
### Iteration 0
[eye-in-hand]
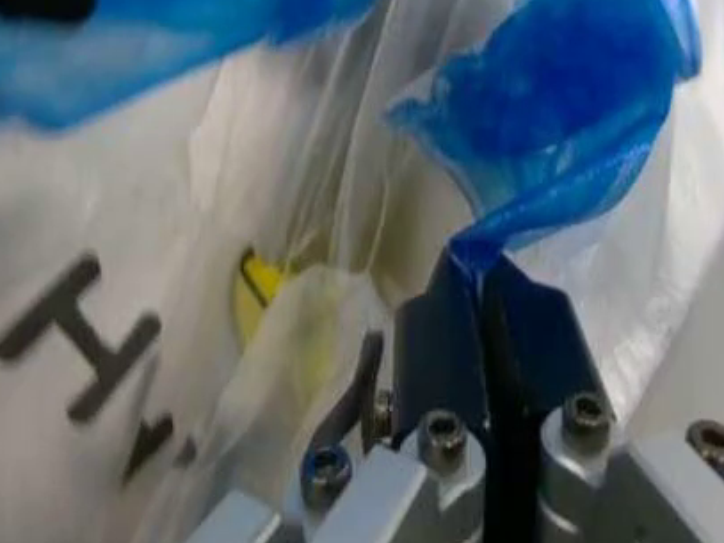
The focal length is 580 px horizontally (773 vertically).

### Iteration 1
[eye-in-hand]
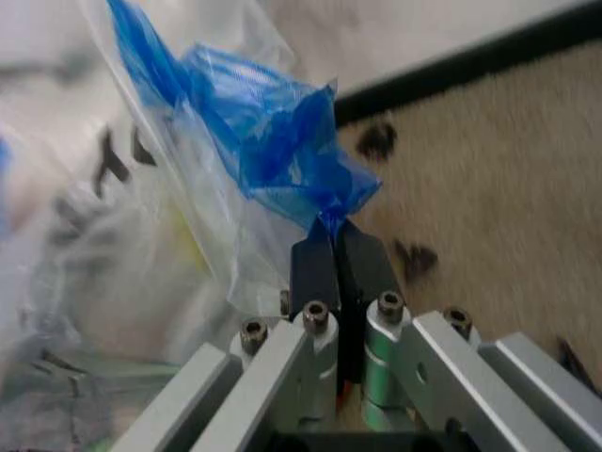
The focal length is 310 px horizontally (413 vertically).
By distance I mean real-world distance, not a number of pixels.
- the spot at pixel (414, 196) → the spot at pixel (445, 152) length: 3 inches
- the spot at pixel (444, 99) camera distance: 19 inches
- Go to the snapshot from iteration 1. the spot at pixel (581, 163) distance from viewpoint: 14 inches
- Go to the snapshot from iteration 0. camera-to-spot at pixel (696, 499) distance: 3 inches
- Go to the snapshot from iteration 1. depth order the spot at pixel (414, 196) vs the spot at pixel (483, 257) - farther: the spot at pixel (414, 196)
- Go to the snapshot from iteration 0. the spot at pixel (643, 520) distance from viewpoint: 3 inches
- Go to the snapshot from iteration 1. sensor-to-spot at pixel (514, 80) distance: 18 inches
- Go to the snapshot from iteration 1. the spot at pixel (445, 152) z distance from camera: 18 inches
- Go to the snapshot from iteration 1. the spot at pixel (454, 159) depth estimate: 17 inches
